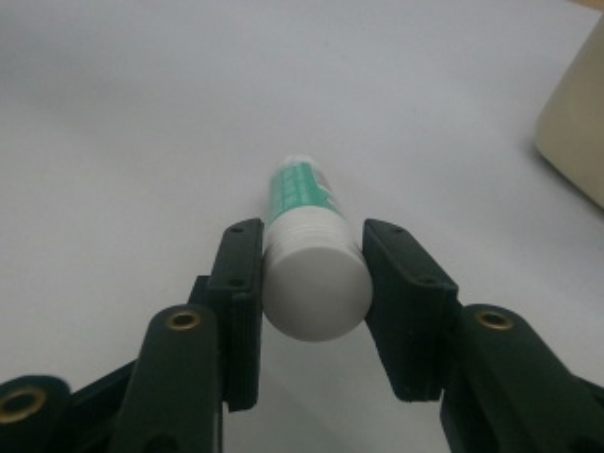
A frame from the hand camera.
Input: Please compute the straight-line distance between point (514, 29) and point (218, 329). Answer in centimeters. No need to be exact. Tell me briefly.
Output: About 36 cm, straight-line.
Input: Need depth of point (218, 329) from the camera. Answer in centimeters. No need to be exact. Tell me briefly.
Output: Somewhere near 7 cm.
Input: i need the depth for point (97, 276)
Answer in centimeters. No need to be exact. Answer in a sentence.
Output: Point (97, 276) sits about 15 cm away.
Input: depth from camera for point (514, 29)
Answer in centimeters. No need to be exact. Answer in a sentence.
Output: It's roughly 33 cm from the lens.
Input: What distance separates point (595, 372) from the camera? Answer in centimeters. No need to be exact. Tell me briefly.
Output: Roughly 15 cm from the viewpoint.
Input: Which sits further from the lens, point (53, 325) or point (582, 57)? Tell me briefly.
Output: point (582, 57)
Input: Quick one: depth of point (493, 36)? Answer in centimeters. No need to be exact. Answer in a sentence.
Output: Point (493, 36) sits about 32 cm away.
